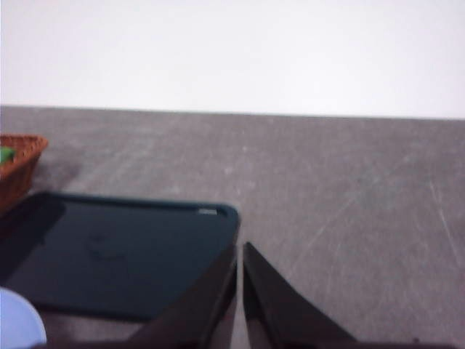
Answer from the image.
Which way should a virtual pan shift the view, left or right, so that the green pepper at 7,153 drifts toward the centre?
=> Left.
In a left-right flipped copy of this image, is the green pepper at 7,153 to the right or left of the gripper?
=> Right.
